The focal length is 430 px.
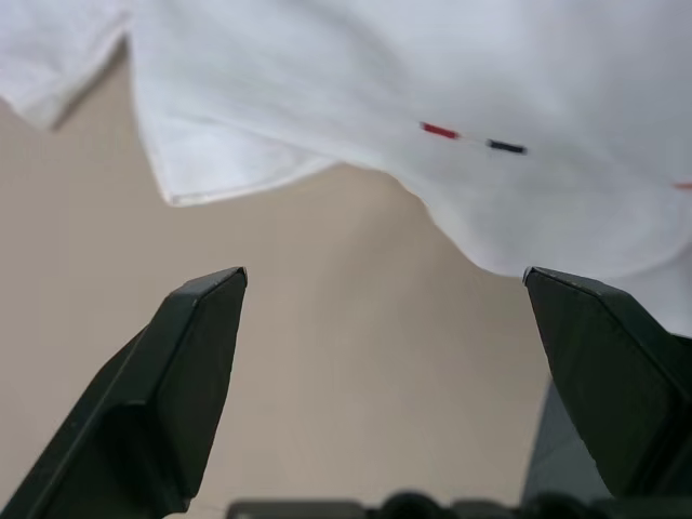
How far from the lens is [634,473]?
67 mm

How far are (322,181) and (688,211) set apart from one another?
0.134 metres

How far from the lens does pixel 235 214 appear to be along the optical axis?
0.215 m

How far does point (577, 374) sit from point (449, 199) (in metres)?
0.090

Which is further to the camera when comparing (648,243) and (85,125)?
(85,125)

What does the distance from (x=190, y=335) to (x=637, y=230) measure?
142 millimetres

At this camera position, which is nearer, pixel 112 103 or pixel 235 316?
pixel 235 316

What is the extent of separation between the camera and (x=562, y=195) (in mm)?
150

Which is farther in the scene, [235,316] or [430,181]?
[430,181]

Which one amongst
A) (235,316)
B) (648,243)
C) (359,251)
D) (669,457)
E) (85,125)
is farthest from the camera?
(85,125)

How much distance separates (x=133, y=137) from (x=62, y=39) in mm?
73

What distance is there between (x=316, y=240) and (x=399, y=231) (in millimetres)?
40

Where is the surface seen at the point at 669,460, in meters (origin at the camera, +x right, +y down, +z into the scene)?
(0.047, 0.029, 0.061)

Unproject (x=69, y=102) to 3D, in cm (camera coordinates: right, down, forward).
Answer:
(-17.1, -9.9, 26.1)

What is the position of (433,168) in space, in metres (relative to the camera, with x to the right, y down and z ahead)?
(0.033, -0.035, 0.158)

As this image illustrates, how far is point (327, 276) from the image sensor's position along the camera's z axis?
7.72 inches

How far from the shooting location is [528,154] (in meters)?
0.152

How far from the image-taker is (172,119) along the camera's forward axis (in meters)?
0.215

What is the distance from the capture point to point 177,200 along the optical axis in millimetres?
230

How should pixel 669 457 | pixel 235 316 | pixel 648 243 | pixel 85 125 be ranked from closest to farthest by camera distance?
1. pixel 669 457
2. pixel 235 316
3. pixel 648 243
4. pixel 85 125

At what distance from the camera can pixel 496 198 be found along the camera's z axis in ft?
0.518

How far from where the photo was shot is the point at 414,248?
0.578 ft

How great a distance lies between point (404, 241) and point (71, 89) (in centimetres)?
23.0
